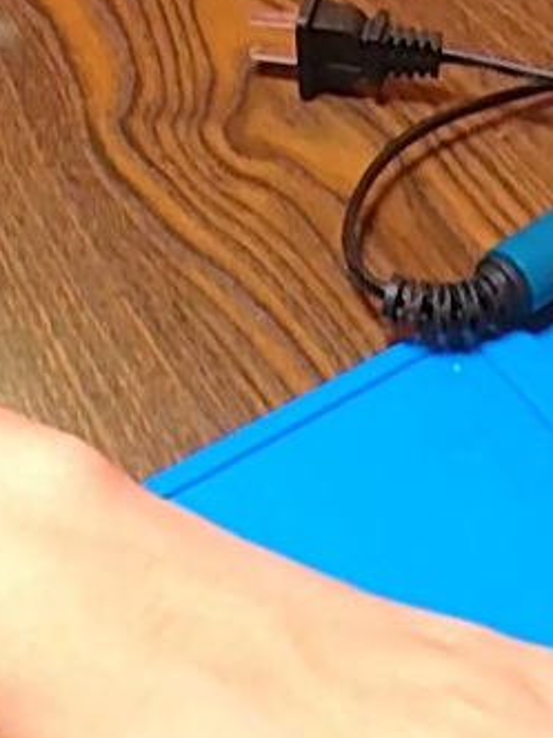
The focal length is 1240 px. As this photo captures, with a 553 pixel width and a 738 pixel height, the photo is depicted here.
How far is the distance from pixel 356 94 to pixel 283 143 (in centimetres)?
2.6

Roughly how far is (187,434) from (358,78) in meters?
0.115

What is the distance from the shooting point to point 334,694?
212 millimetres

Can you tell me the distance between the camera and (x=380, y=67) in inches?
13.03

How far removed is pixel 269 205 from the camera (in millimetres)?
320

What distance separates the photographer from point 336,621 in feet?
0.734

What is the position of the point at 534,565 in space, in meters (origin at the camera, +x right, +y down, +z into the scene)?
(0.053, 0.039, 0.267)

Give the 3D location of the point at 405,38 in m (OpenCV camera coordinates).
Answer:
(0.035, -0.088, 0.325)

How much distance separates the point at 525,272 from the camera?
284mm

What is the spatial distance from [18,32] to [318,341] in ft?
0.473

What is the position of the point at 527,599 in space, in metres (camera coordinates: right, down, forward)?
(0.051, 0.046, 0.265)

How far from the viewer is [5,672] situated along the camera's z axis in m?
0.211

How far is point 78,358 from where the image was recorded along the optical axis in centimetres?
29.1

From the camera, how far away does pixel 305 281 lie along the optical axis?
30.6 centimetres

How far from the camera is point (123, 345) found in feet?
0.964
